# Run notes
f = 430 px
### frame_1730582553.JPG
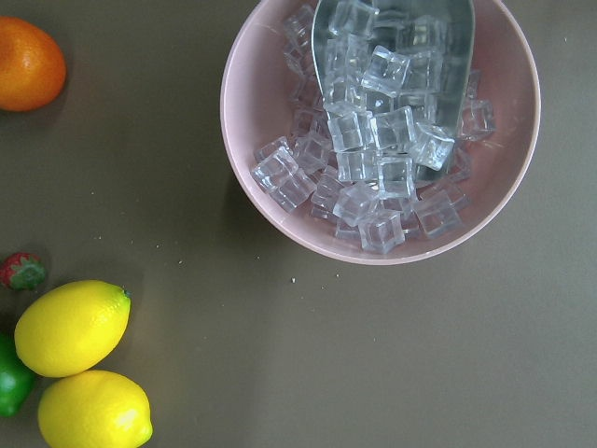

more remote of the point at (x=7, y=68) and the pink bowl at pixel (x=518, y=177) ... the point at (x=7, y=68)
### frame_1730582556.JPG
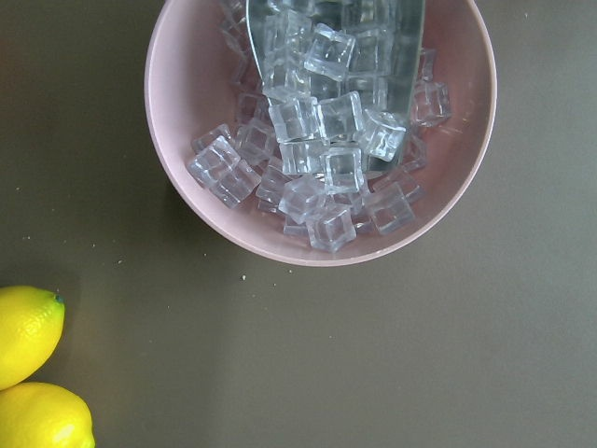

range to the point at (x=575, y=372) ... 355 mm
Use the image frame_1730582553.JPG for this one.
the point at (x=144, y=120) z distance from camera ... 374 mm
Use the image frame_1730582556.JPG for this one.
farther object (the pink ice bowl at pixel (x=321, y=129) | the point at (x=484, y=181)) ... the point at (x=484, y=181)
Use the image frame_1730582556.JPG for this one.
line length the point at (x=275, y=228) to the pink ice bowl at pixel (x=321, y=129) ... 78 mm
